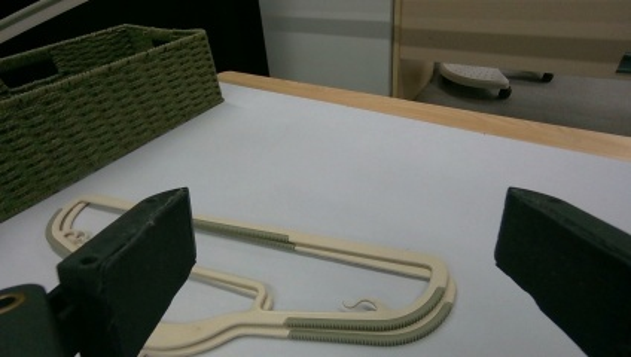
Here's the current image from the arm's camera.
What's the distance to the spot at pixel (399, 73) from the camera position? About 155.4 cm
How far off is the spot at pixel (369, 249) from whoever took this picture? About 28.2 cm
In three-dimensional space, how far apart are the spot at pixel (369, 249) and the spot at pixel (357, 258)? About 1.4 cm
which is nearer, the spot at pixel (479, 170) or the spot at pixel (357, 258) The spot at pixel (357, 258)
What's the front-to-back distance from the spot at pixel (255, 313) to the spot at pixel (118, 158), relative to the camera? About 21.4 cm
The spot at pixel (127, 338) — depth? About 6.2 cm
